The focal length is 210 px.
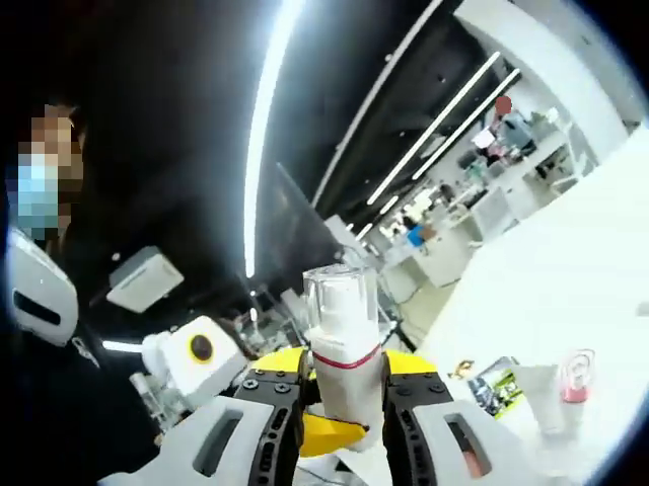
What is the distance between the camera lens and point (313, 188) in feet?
12.72

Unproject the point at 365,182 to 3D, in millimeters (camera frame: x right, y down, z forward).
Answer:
(676, -1694, 4991)

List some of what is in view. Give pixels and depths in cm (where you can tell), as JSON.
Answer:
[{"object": "small red-capped bottle", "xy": [575, 377]}, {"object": "dark leaflet", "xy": [494, 386], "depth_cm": 27.3}, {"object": "white tube", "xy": [549, 397]}, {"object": "white table", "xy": [568, 273]}]

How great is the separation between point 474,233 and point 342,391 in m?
2.65

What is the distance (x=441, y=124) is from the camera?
4.20 m

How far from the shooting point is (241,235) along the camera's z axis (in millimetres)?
3298

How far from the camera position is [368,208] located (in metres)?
5.99

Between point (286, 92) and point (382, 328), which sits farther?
point (286, 92)

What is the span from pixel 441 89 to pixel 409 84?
124.8cm

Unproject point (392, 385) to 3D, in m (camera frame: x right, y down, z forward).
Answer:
(0.022, 0.052, 0.070)

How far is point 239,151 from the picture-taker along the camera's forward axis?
195.8 centimetres

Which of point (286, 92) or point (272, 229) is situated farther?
point (286, 92)

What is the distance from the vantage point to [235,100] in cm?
139.1

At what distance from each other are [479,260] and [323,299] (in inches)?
42.40

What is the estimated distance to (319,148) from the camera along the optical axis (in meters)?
2.91

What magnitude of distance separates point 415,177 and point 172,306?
684.2 cm

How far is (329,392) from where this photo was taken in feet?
0.30

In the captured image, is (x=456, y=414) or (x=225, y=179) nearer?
(x=456, y=414)
